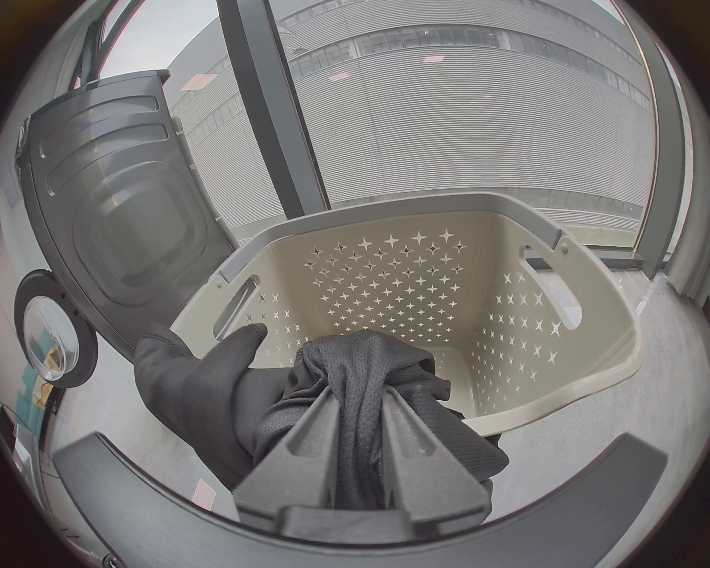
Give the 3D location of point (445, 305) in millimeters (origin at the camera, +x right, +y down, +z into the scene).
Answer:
(149, 35, 298)

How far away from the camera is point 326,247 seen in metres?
0.276

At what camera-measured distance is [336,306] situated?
0.347m

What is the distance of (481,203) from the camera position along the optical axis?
0.200 m

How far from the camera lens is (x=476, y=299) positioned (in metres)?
0.273

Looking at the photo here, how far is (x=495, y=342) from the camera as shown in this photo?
235 millimetres

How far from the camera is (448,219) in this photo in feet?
0.724

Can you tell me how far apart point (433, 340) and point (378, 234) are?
0.781ft

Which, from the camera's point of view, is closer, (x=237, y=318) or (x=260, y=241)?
(x=237, y=318)

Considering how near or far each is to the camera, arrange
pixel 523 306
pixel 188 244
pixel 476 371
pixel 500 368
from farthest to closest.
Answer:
1. pixel 188 244
2. pixel 476 371
3. pixel 500 368
4. pixel 523 306

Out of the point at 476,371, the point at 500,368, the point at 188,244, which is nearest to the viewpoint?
the point at 500,368

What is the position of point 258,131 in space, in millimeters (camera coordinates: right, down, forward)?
(-248, -393, 379)

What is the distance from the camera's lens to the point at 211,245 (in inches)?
15.13

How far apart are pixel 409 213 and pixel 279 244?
19.3cm

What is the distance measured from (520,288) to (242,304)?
0.359 m

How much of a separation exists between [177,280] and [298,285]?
29.2 centimetres

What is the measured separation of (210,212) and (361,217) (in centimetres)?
39.2

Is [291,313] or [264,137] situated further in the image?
[264,137]

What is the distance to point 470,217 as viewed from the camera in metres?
0.212

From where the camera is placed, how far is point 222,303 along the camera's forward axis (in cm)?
20.5

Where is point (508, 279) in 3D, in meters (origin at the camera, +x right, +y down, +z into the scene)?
(0.192, -0.005, 0.202)

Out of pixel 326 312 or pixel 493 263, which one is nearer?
pixel 493 263

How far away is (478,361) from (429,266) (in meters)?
0.192
